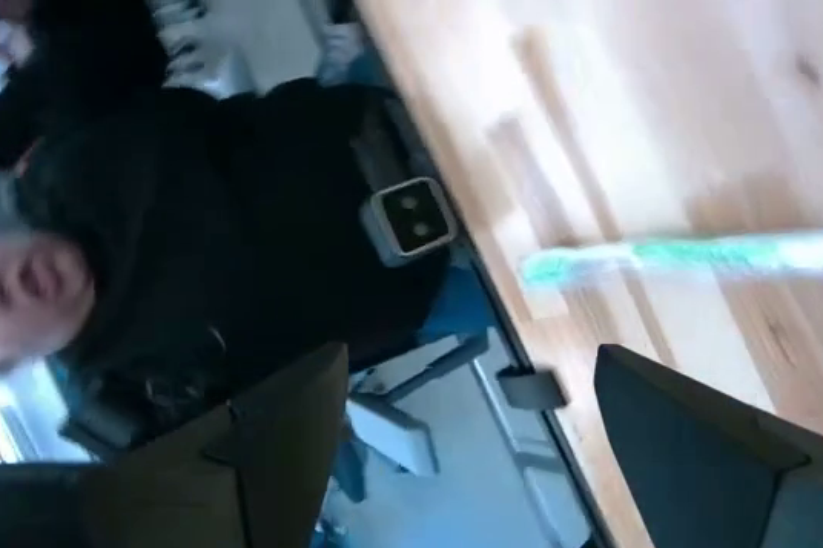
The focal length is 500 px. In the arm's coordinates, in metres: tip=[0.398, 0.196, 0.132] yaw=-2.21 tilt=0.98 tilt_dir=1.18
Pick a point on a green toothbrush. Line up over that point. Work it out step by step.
Green toothbrush: pixel (733, 255)
Going straight down, the gripper lands at: (775, 214)
Offset right in the image ≈ -0.008 m
Offset up in the image ≈ -0.021 m
Image right, in the arm's axes = (cos(yaw), sin(yaw)) = (cos(-2.21), sin(-2.21)) = (-0.597, -0.803)
Image up, in the arm's axes = (-sin(yaw), cos(yaw)) = (0.803, -0.597)
Move = offset right * image right + offset up * image up = -0.008 * (-0.597, -0.803) + (-0.021) * (0.803, -0.597) = (-0.012, 0.019) m
Goal = tip + move = (0.398, 0.196) + (-0.012, 0.019) = (0.386, 0.215) m
Distance to move = sqrt((-0.012)^2 + 0.019^2) = 0.022 m
Lined up to begin with (within 0.02 m)? 0.022 >= 0.02, so no
